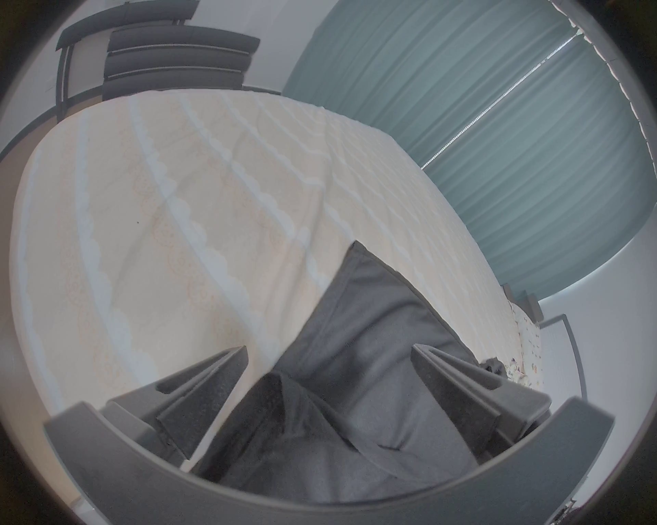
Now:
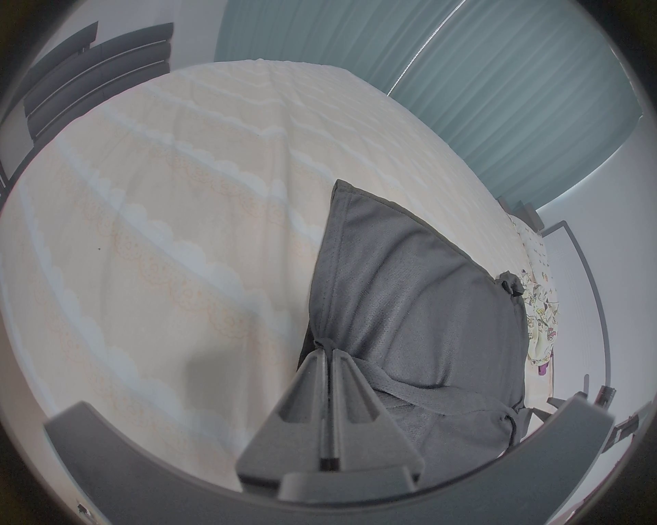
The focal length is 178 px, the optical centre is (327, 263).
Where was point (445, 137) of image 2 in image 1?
[465, 218]
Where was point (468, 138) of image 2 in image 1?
[487, 223]
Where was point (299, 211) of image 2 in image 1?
[315, 258]
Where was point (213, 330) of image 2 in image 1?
[212, 332]
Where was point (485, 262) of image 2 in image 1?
[473, 344]
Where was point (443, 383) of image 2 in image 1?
[400, 448]
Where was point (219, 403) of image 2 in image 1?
hidden
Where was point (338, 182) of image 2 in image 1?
[355, 242]
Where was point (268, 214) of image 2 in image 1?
[289, 253]
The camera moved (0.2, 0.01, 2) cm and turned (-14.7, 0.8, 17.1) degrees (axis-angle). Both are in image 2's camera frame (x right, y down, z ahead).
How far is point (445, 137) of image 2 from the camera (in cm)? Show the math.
Match in image 1: (465, 218)
Lens distortion: too large to triangulate
Depth ≈ 102.8 cm
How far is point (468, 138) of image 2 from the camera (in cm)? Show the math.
Match in image 1: (487, 223)
Lens distortion: too large to triangulate
Depth ≈ 95.4 cm
